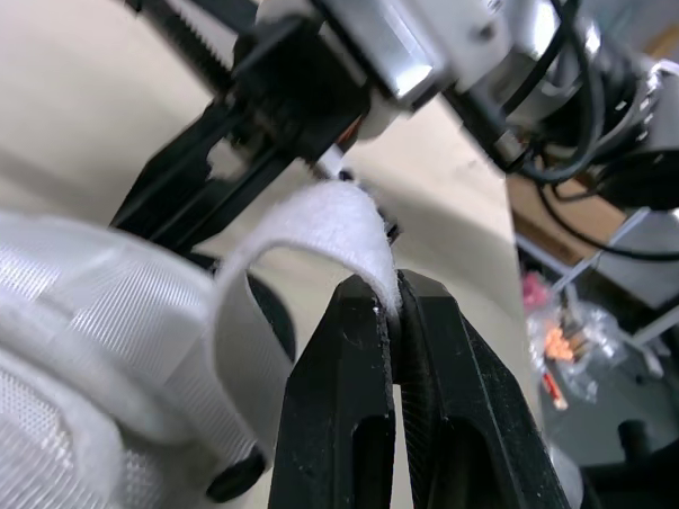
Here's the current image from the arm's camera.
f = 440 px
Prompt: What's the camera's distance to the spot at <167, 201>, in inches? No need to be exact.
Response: Around 5 in

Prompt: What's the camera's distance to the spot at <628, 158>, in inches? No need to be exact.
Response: Around 10 in

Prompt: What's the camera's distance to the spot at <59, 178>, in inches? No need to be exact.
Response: Around 7 in

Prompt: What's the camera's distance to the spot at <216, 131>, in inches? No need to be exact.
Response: Around 5 in

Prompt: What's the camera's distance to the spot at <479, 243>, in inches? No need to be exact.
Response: Around 12 in

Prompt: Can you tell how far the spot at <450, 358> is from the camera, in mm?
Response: Around 65 mm

